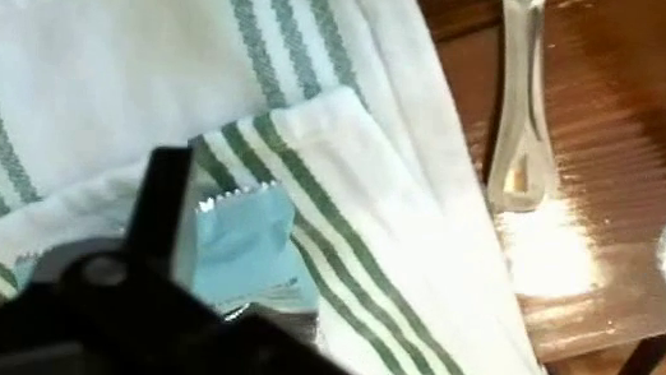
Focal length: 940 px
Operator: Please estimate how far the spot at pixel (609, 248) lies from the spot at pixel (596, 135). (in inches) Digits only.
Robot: 3.2
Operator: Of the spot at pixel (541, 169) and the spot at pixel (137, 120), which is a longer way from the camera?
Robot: spot at pixel (541, 169)
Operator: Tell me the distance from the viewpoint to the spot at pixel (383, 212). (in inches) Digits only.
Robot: 13.3
